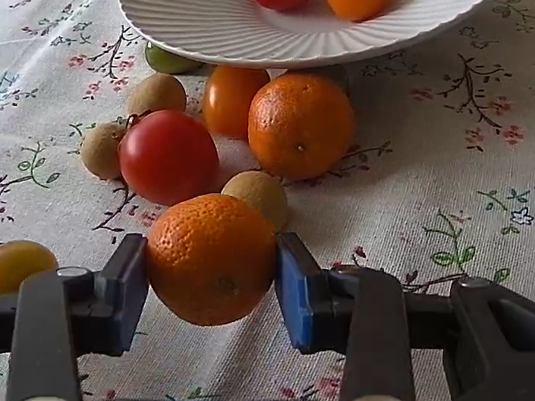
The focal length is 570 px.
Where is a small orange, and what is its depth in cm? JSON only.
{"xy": [212, 258], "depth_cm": 12.2}
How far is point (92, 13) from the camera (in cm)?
36.3
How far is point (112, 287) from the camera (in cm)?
9.9
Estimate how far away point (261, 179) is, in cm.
20.2
